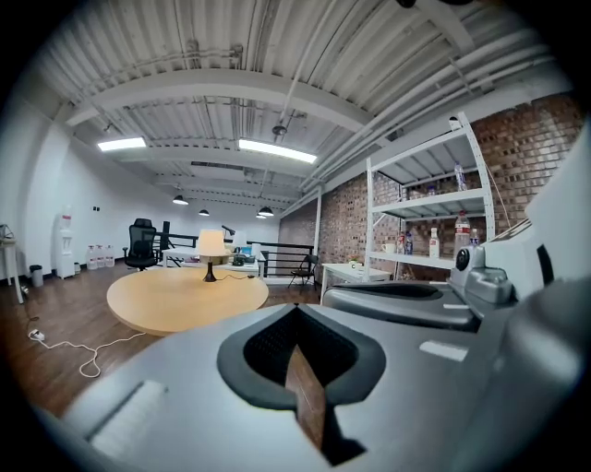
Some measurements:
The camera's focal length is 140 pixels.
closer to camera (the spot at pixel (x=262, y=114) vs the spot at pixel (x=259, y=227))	The spot at pixel (x=262, y=114).
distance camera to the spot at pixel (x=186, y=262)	1.19 meters.
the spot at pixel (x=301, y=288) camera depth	3.10 meters.
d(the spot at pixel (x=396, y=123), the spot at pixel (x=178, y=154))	4.07 meters.
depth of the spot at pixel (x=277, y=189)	4.77 meters.
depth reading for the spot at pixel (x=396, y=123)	1.29 meters.
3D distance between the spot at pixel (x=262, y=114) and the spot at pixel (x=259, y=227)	4.26 meters.
